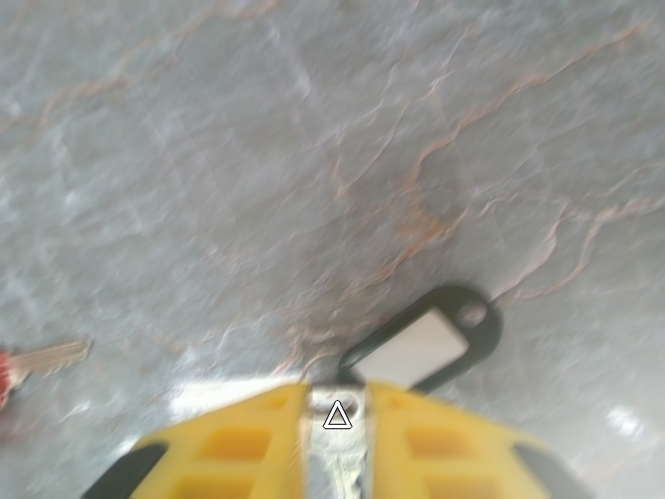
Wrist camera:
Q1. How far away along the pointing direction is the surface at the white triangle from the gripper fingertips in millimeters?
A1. Around 14 mm.

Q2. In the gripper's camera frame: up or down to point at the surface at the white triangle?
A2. Down.

